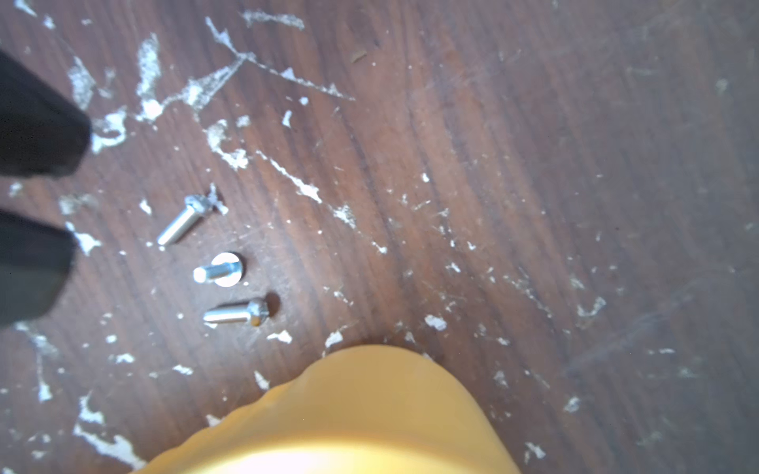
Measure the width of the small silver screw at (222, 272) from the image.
Approximately 1.2 centimetres.
